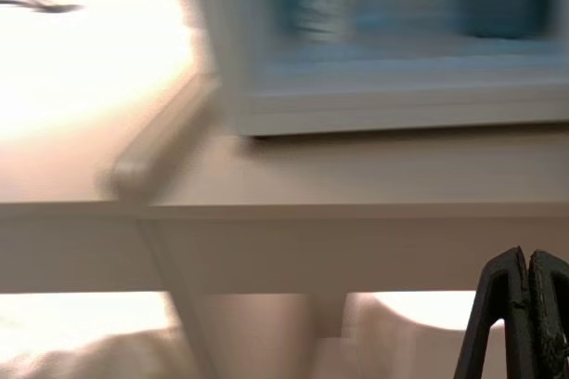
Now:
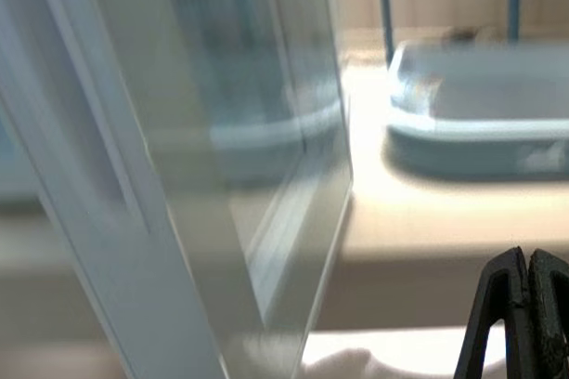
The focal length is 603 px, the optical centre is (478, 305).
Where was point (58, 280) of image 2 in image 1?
[359, 220]
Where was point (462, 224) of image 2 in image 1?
out of view
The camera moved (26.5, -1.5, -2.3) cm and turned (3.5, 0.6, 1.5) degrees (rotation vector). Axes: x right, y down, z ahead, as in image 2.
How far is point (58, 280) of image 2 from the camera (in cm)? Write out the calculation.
Match in image 1: (359, 220)
Lens distortion: small
Corrected for the turn = (359, 220) rotated by (-3.5, -0.6, -1.5) degrees = (352, 260)
Disparity in x = 352 - 58 = 294 px
Pixels from centre = 352 - 478 = -126 px
Depth = (focal length * move right - pixels from centre * move ahead) / disparity = (603 * 26.5 - (-126) * (-2.3)) / 294 = (15979.5 - 289.8) / 294 = 15689.7 / 294 = 53.4 cm
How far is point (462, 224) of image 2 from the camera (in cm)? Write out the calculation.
Match in image 1: out of view, so can't triangulate
Estimated depth ≈ 56.3 cm
